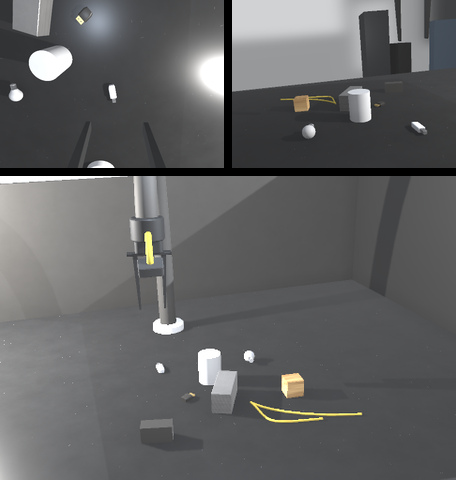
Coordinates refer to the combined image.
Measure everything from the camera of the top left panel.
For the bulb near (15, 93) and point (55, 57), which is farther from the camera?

bulb near (15, 93)

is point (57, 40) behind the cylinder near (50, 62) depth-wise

Yep.

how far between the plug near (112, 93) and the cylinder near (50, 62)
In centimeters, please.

14.6

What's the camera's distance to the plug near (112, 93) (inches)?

12.1

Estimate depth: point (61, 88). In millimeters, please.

319

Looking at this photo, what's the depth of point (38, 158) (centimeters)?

41.1

